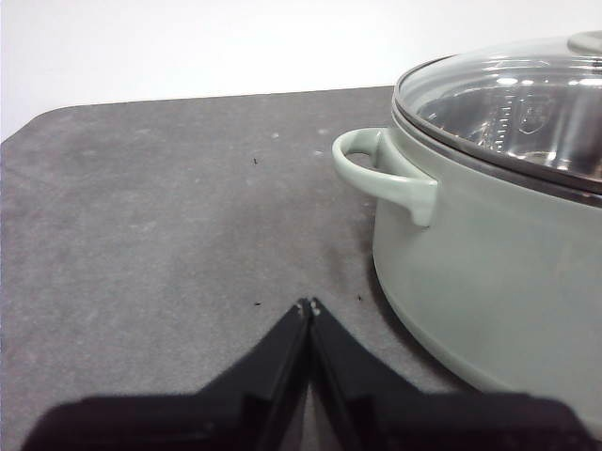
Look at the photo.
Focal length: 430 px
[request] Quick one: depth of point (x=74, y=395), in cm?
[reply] 25 cm
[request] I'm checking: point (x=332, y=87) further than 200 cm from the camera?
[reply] No
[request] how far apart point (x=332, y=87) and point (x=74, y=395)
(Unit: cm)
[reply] 65 cm
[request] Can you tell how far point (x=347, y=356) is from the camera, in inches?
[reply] 4 in
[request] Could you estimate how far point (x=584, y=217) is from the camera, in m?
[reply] 0.15 m
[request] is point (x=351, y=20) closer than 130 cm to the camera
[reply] Yes
